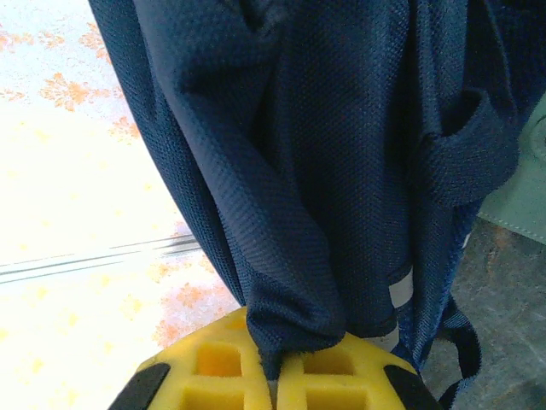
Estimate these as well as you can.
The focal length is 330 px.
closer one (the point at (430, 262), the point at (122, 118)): The point at (430, 262)
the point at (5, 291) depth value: 67 centimeters
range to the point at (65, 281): 71 centimeters
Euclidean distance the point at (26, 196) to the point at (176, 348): 61 centimeters
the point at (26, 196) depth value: 54 centimeters
